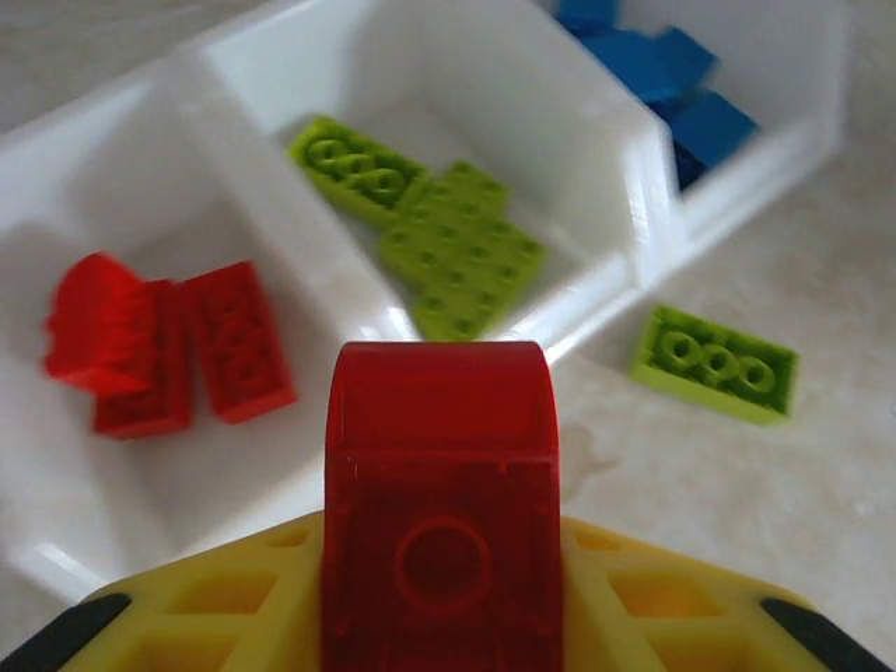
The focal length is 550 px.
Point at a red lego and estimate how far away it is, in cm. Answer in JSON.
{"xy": [443, 577], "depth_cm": 7.6}
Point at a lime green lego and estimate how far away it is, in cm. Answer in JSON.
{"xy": [704, 363], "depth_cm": 23.3}
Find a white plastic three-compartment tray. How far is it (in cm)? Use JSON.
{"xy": [163, 171], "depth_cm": 23.3}
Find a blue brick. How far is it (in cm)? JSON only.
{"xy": [710, 129], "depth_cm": 26.1}
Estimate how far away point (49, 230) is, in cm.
22.1
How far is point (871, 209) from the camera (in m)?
0.29
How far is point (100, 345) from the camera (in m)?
0.20
